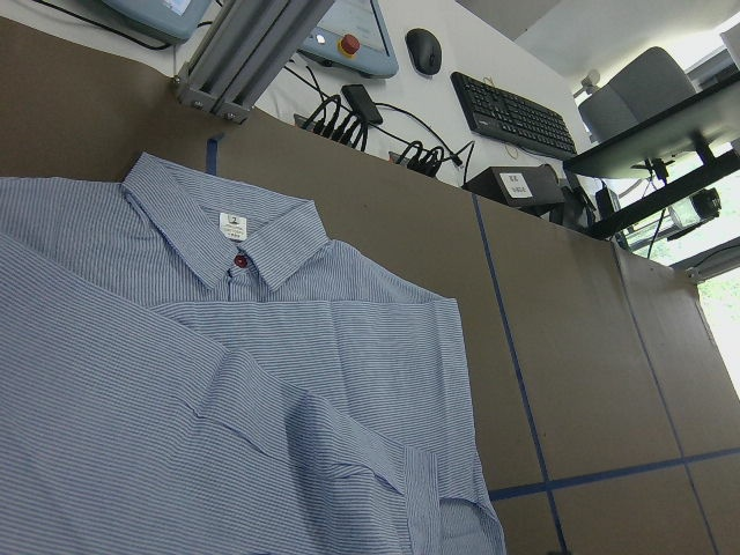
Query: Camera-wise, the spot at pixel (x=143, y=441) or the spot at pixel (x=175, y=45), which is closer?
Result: The spot at pixel (x=143, y=441).
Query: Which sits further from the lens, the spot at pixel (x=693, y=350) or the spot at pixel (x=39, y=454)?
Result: The spot at pixel (x=693, y=350).
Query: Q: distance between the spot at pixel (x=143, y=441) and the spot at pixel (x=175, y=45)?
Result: Approx. 513 mm.
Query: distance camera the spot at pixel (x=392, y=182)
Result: Approx. 665 mm.
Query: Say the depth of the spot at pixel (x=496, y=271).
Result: Approx. 738 mm.
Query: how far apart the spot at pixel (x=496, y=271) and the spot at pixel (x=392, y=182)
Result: Approx. 196 mm.
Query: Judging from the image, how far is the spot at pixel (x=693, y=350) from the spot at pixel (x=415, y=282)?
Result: Approx. 796 mm.
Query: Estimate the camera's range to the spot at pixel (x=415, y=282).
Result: Approx. 616 mm.
